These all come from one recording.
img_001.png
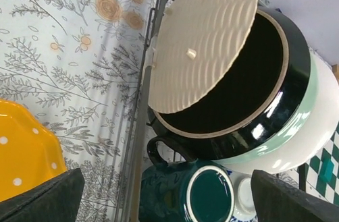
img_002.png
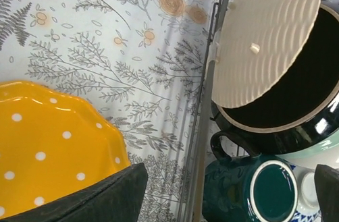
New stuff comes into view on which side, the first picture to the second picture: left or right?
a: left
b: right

a

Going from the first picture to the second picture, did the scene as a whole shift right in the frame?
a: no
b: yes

b

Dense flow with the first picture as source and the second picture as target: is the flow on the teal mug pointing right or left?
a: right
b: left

a

